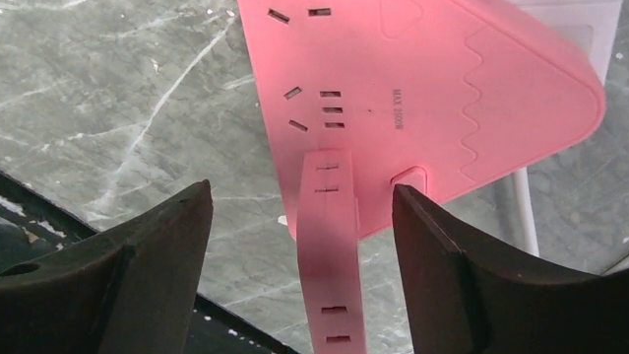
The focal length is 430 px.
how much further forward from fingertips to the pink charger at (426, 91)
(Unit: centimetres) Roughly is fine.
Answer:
Counting only the direction the gripper points, the pink charger at (426, 91) is ahead of the jaw tips by 2 centimetres.
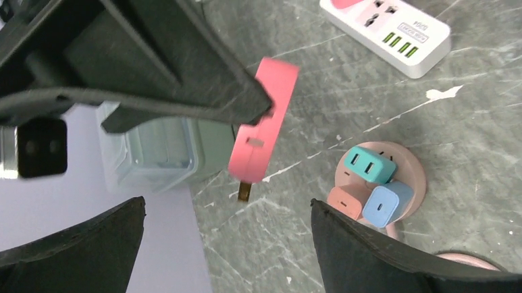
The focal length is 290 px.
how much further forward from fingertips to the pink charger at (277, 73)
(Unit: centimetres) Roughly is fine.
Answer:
Counting only the direction the gripper points, the pink charger at (277, 73) is ahead of the jaw tips by 2 centimetres.
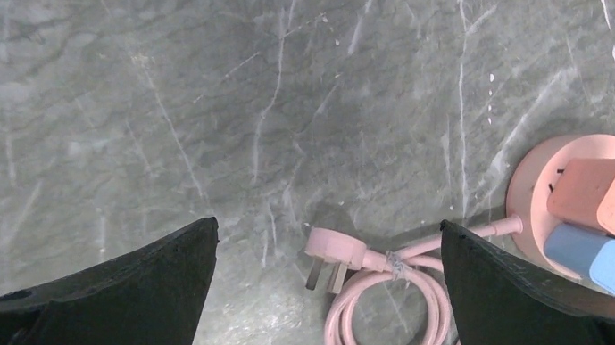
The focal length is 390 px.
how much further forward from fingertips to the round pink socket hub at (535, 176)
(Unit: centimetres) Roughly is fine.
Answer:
Counting only the direction the gripper points, the round pink socket hub at (535, 176) is ahead of the jaw tips by 9 centimetres.
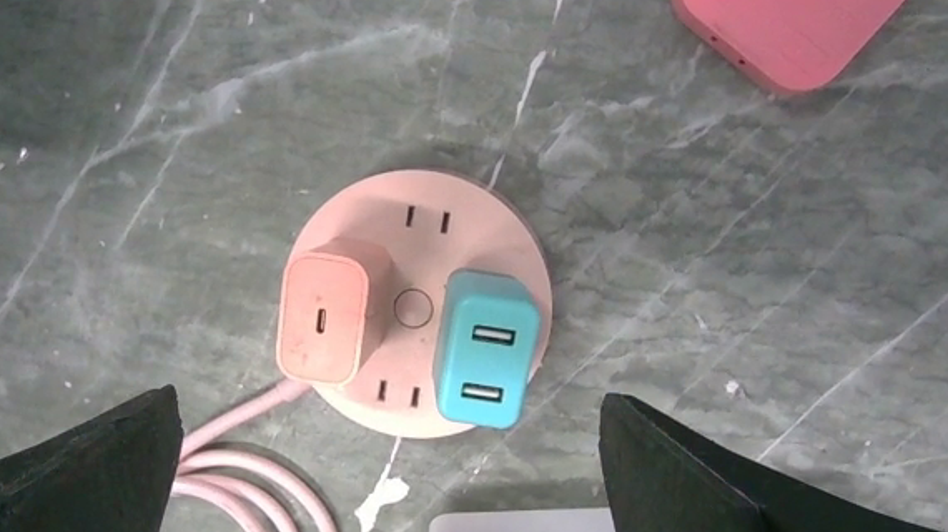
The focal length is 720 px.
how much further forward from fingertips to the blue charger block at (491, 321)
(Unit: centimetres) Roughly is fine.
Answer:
Counting only the direction the gripper points, the blue charger block at (491, 321) is ahead of the jaw tips by 5 centimetres.
